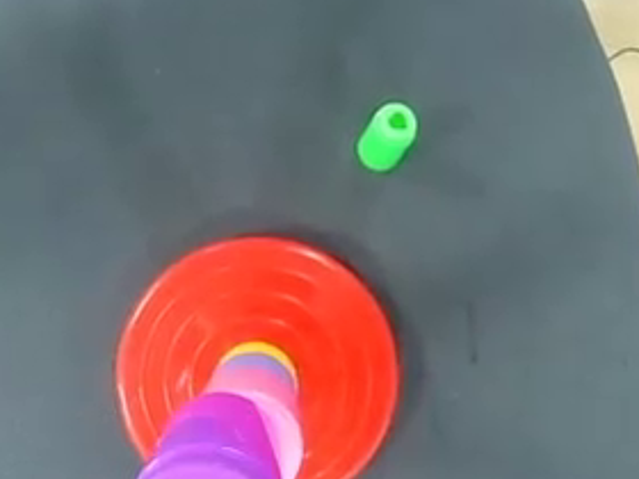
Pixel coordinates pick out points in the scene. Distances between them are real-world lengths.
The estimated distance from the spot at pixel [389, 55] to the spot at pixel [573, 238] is 0.180 m.
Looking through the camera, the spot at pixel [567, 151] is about 0.324 m away.
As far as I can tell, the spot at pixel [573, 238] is 0.315 m from the camera.
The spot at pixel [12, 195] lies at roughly 0.292 m from the camera.
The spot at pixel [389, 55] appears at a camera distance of 0.324 m.
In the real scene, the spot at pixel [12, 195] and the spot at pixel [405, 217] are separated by 0.270 m, point to point.
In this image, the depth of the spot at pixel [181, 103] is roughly 0.309 m.
